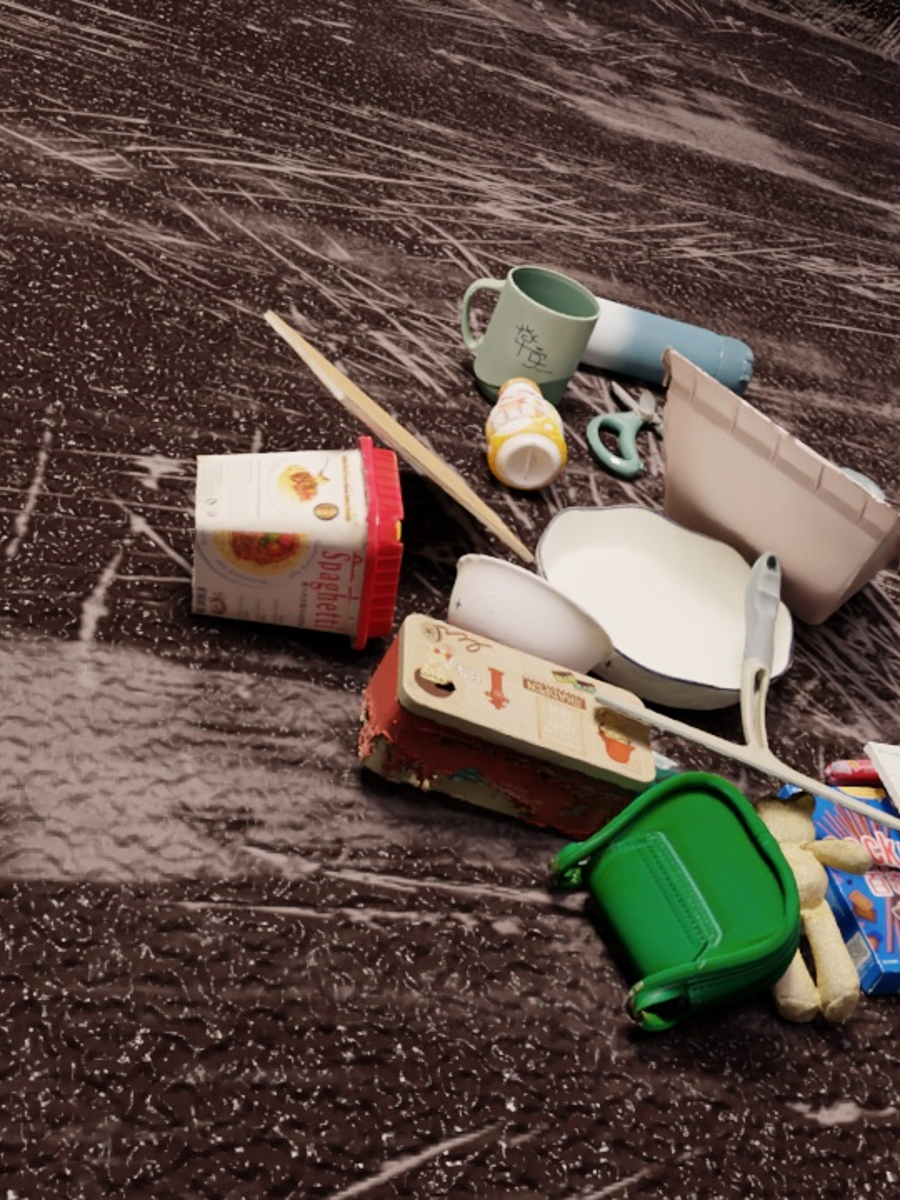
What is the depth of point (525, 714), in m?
0.894
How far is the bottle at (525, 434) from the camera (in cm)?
124.1
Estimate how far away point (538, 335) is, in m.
1.273
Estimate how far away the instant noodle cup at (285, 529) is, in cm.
97.3
